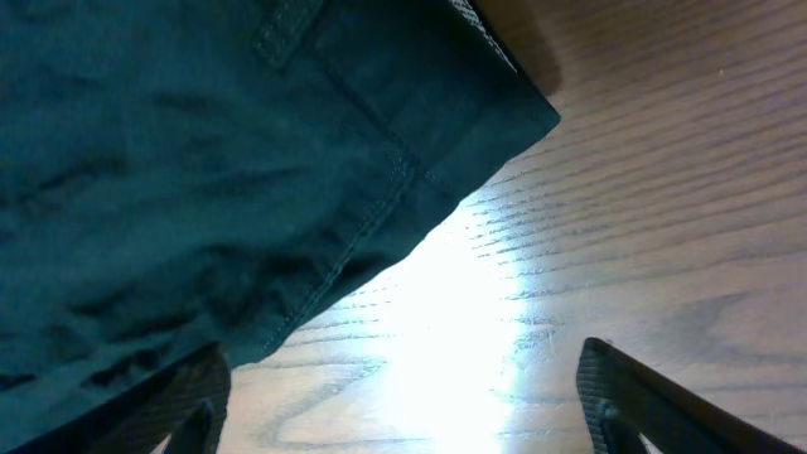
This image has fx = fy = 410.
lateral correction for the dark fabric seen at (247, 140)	left
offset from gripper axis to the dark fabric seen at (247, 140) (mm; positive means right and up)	[-57, 37]
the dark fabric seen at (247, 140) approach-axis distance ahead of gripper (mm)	79
